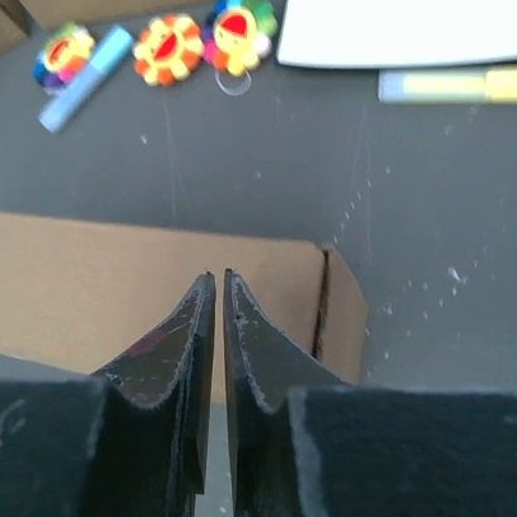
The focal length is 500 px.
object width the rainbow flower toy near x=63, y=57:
7.0cm
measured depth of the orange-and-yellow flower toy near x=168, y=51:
43.7cm
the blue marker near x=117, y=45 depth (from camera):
46.2cm
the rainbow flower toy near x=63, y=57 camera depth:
47.5cm
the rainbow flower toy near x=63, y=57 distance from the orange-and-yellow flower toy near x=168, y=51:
11.3cm
